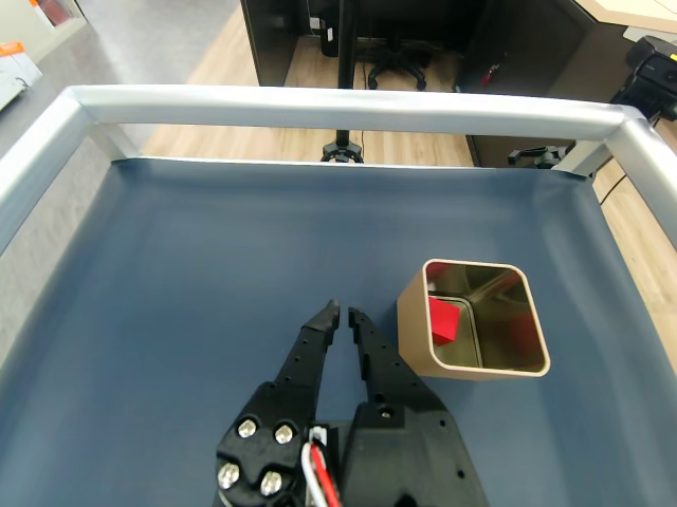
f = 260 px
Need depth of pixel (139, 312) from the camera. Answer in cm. approx. 26.4 centimeters
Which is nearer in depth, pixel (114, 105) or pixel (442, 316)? pixel (442, 316)
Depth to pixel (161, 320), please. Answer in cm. approx. 26.0 centimeters
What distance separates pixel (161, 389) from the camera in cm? approx. 23.0 centimeters
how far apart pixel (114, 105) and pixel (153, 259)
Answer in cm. approx. 18.4 centimeters
